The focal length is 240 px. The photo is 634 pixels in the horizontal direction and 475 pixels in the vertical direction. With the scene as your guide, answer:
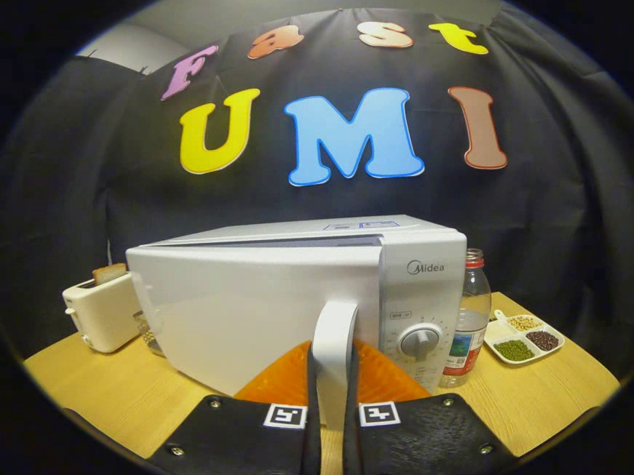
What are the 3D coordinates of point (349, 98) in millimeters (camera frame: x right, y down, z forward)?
(77, -413, 513)

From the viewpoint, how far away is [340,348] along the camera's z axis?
10.9cm

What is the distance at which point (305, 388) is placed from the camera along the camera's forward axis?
81mm

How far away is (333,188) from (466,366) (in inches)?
19.21

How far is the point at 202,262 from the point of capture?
6.44 inches

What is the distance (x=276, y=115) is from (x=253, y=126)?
0.241 ft

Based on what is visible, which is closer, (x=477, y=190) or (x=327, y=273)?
(x=327, y=273)

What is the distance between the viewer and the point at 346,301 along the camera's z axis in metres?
0.134

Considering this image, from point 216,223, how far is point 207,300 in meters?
0.512

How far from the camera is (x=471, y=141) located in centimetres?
46.6

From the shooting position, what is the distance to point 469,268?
206 millimetres

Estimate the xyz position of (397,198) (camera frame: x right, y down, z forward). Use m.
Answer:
(0.186, -0.105, 0.526)

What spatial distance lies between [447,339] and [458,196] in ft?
1.471

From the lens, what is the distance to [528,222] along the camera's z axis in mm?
458

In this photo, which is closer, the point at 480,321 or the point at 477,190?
the point at 480,321

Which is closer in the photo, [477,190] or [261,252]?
[261,252]

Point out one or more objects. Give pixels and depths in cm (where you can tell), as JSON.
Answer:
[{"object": "counter", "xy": [100, 391]}, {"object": "microwave", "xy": [268, 297], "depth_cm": 14.8}]

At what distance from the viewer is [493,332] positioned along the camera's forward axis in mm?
301
